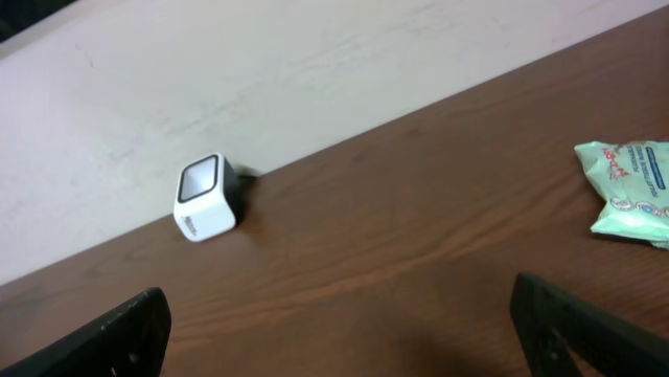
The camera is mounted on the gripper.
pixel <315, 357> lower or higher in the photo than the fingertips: lower
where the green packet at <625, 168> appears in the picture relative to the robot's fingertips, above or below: above
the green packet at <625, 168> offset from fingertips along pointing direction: 18.6 cm
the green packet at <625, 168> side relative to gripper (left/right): right
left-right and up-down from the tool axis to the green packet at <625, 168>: right by 23.9 cm; down by 2.9 cm
